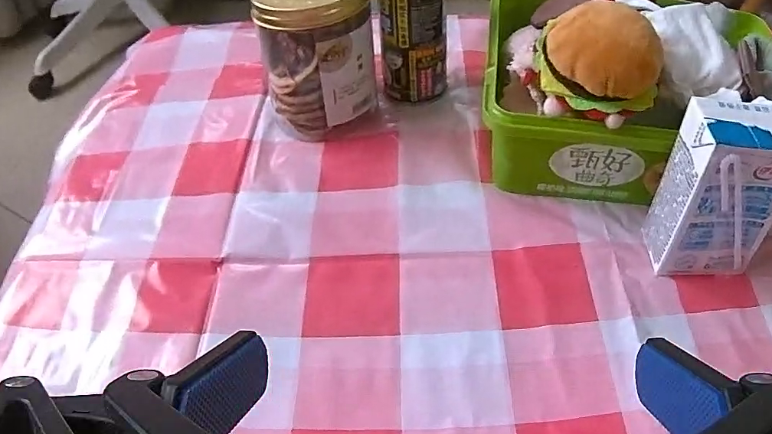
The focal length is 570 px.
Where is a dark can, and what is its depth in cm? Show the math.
Position in the image: (413, 16)
Edge pixels: (380, 15), (445, 15)
Size in the image = 445 − 380 = 65 px
Actual size ≈ 4.7 cm
Distance = focal length × actual size ÷ size in the image = 570 × 4.7 ÷ 65 = 41.2 cm
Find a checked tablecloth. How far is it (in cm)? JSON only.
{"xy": [381, 292], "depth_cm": 32.2}
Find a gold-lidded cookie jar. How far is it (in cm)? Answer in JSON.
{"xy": [315, 50], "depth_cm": 35.8}
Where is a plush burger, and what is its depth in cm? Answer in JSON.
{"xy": [599, 54], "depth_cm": 29.5}
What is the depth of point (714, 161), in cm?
26.4
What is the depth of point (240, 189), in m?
0.376
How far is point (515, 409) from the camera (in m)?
0.273
